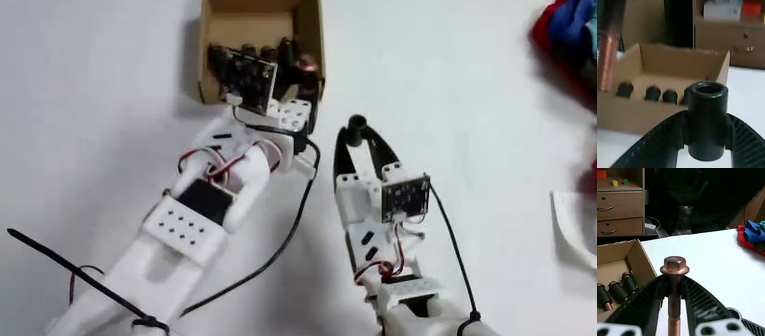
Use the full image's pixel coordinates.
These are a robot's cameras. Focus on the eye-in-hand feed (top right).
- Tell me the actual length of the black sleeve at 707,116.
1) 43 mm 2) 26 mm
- 1
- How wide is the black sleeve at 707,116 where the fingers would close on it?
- 20 mm.
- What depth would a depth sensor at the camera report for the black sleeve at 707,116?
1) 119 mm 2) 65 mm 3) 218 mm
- 1
